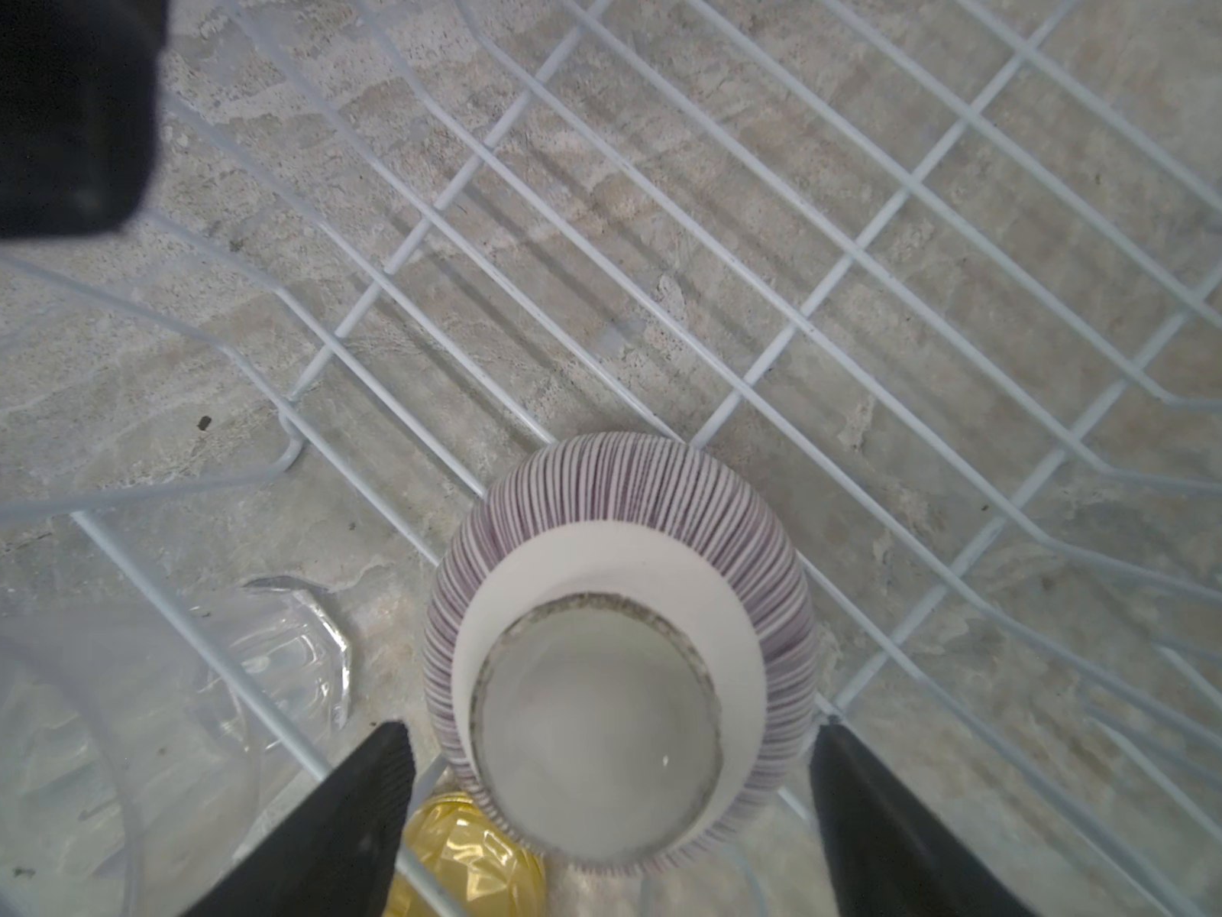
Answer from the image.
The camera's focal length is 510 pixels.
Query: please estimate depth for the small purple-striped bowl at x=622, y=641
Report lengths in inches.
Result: 3.9 in
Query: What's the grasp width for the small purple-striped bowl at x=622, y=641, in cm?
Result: 9.3 cm
